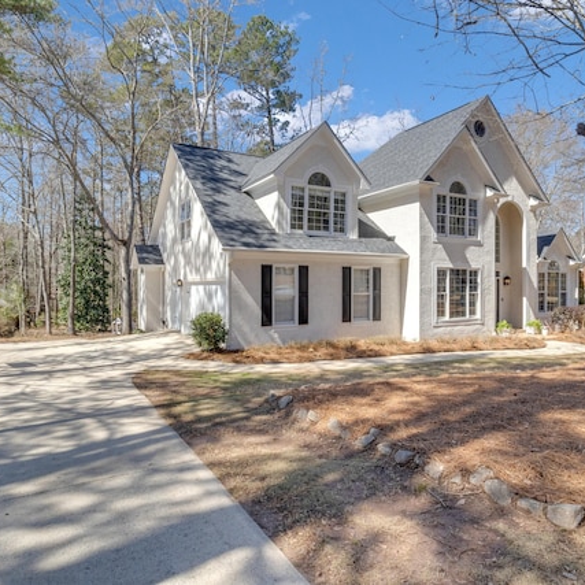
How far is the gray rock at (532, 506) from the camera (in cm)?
320.7
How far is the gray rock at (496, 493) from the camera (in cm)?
339.6
